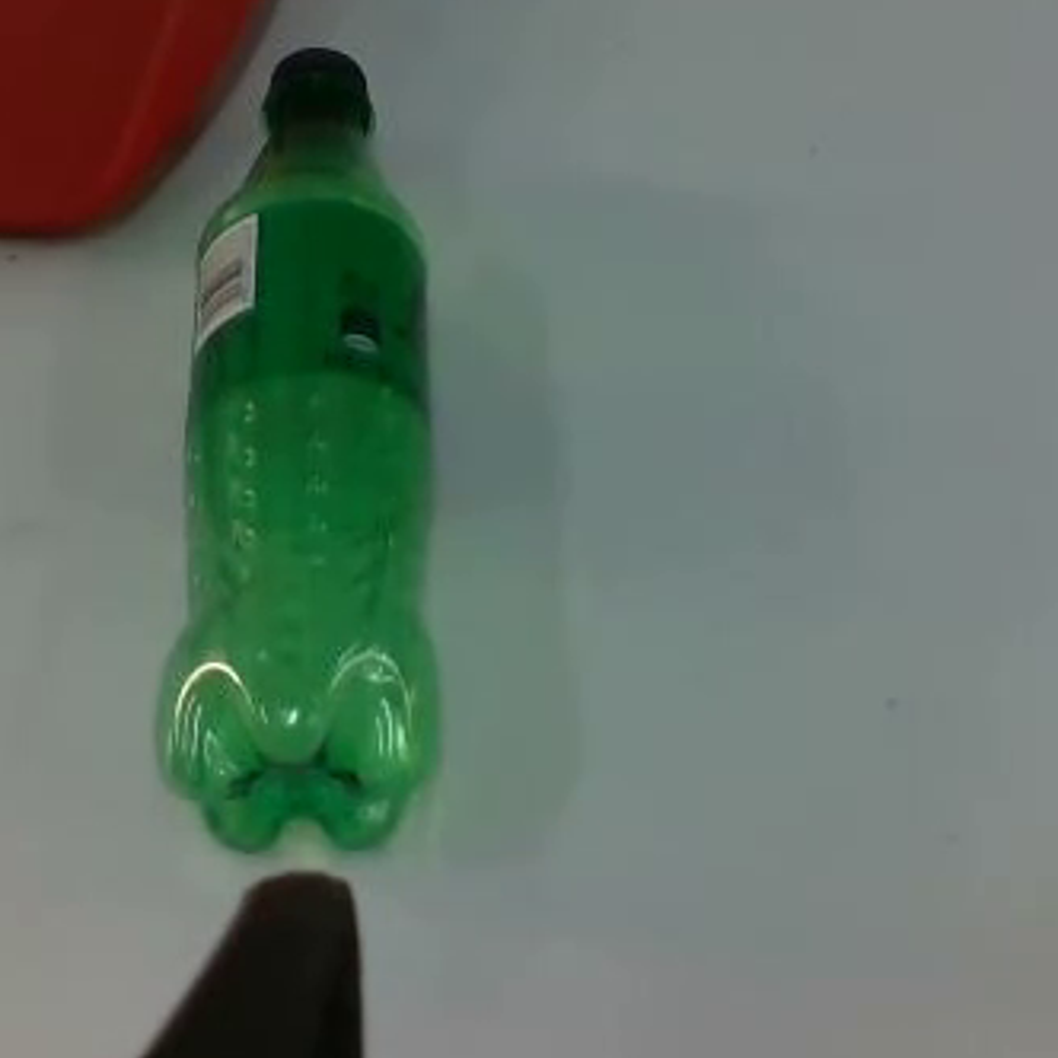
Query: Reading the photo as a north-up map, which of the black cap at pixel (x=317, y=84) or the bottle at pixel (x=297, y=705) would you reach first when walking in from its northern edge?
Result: the black cap
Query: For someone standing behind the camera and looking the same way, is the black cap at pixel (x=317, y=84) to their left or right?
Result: left
